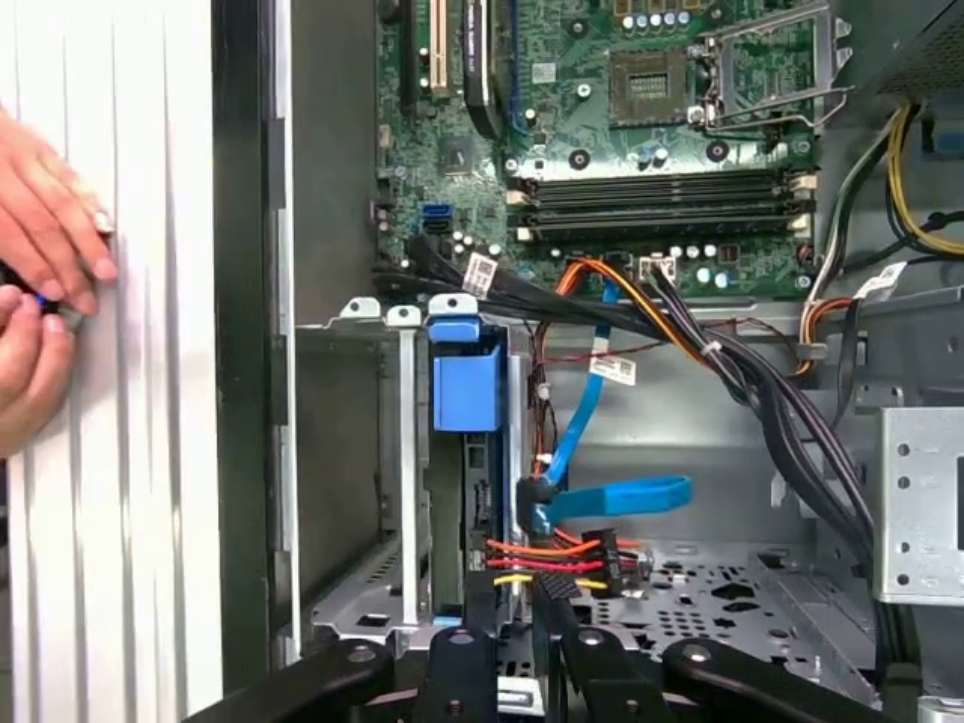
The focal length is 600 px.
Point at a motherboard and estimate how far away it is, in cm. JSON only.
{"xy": [550, 134], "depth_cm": 34.4}
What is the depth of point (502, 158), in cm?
34.9
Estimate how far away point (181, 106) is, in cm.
40.6
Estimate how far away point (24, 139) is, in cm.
39.8
